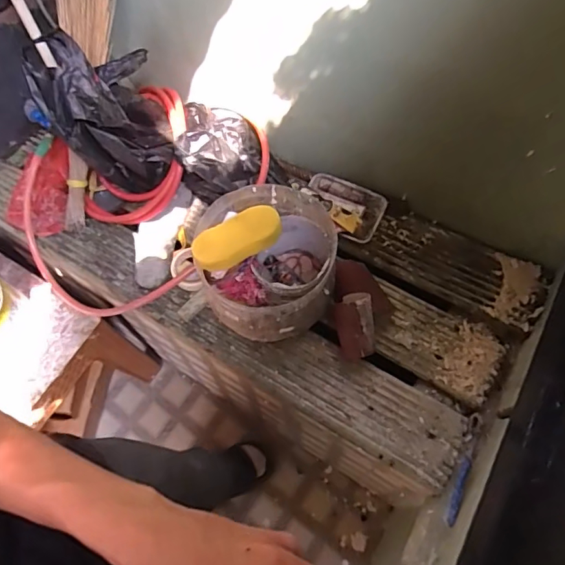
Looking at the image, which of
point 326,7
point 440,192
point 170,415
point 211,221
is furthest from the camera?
point 170,415

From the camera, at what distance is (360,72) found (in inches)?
32.99

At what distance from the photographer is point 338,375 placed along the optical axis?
3.071 feet

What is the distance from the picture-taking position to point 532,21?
619 millimetres

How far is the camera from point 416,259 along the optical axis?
40.10 inches

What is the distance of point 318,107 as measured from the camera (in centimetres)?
95.0

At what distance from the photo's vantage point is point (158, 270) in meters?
1.00

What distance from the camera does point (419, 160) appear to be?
0.95 meters

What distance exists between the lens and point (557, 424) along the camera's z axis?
644mm

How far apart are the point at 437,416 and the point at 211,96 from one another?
80.5 centimetres

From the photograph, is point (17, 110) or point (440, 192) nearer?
point (440, 192)

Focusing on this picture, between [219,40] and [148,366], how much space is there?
903 millimetres

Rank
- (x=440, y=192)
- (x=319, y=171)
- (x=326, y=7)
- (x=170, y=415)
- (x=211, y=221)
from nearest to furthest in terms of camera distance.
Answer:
(x=326, y=7) < (x=211, y=221) < (x=440, y=192) < (x=319, y=171) < (x=170, y=415)

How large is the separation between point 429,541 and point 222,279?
55.5cm

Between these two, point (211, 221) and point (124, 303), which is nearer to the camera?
point (211, 221)

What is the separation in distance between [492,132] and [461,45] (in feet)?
0.54

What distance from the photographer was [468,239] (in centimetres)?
101.7

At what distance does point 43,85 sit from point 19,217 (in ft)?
1.11

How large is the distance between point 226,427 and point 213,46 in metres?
1.00

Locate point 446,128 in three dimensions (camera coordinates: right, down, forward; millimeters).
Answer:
(290, -274, 863)

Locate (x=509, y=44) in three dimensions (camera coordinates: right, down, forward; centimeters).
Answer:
(31.1, -32.7, 66.5)

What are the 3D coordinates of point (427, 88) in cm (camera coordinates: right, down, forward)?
(24.2, -32.4, 81.0)
